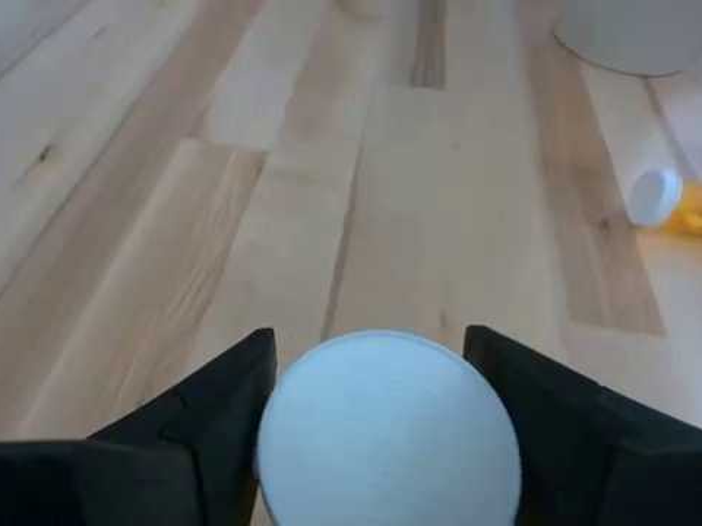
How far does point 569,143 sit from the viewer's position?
0.874 ft

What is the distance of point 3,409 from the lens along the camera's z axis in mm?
144

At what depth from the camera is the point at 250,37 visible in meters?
0.304

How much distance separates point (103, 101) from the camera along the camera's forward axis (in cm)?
24.6

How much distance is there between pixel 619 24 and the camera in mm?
303

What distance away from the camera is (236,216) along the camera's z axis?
205 mm

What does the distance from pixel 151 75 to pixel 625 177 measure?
265mm

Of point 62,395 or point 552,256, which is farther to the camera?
point 552,256

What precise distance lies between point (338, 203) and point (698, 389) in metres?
0.157

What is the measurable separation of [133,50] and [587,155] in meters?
0.269

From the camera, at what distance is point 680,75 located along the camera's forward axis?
1.082ft

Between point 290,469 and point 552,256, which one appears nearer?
point 290,469

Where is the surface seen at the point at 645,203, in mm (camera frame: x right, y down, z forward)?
(133, -27, 221)

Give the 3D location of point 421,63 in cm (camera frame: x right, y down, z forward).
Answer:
(4.4, -12.7, 30.4)

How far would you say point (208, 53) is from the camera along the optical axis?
286 millimetres

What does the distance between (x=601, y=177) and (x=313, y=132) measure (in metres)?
0.151

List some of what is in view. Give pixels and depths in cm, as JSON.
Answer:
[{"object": "white cap", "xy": [386, 430], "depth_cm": 8.6}]

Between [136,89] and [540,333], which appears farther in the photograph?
[136,89]
